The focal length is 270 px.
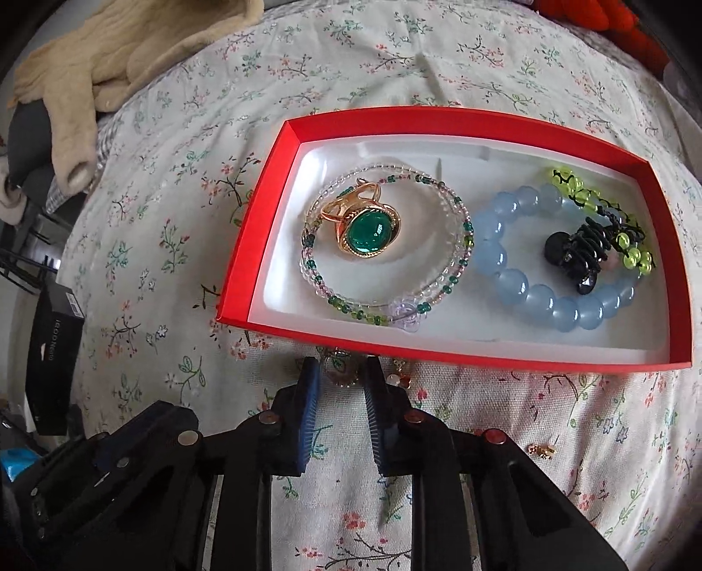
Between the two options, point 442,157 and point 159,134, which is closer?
point 442,157

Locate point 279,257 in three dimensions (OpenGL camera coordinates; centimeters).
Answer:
(-2.5, 1.6, -10.3)

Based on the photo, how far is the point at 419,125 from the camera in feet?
0.308

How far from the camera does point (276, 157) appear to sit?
0.100 meters

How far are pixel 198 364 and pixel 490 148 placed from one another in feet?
0.606

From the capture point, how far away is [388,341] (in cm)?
7.2

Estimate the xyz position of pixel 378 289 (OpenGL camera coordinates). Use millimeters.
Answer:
(12, 3, -94)

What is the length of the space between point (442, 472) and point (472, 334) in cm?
4.4

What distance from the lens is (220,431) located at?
12.7cm

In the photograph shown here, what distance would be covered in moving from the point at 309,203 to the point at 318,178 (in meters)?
0.013

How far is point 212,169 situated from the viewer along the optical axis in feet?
0.600

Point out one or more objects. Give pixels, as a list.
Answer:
- dark box [53, 352]
- beige knitted garment [110, 57]

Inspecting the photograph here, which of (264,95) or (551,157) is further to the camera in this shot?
(264,95)

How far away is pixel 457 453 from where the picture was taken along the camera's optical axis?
0.216ft

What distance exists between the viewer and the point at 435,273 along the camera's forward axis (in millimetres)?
89

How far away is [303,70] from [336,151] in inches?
9.41

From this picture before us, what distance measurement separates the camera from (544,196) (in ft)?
0.252

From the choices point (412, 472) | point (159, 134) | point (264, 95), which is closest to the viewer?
point (412, 472)
